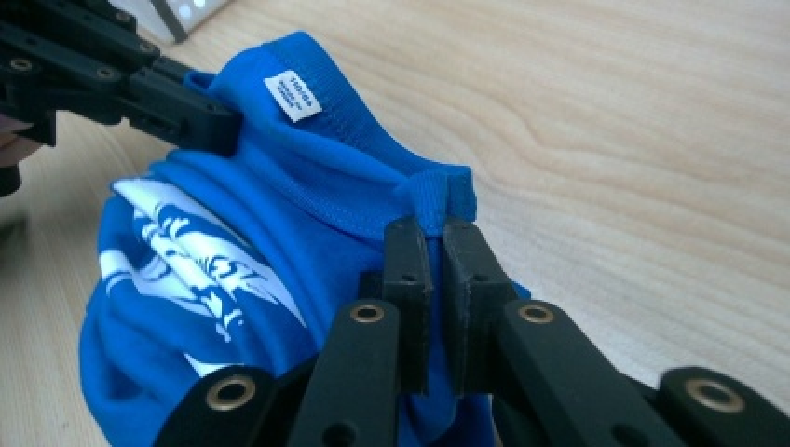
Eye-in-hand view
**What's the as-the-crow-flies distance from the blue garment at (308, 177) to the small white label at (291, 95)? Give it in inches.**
That's roughly 1.0 in.

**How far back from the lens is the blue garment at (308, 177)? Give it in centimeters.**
12.5 cm from the camera.

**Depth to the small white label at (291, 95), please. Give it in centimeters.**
Roughly 12.4 cm from the viewpoint.

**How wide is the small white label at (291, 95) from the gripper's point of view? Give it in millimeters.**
It's about 10 mm across.

